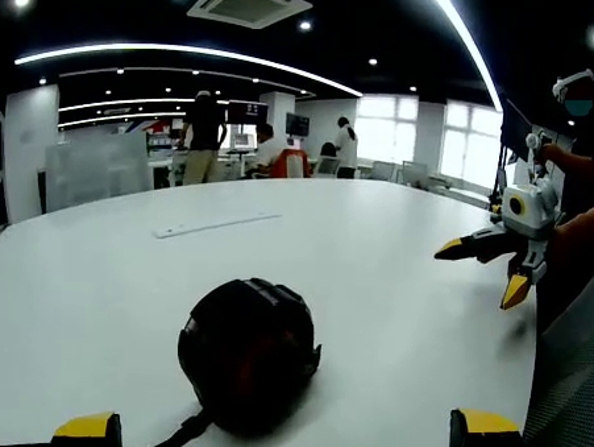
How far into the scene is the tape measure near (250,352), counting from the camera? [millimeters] 131
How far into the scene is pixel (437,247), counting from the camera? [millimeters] 529
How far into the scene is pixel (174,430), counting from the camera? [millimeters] 134
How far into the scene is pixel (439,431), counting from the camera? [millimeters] 138
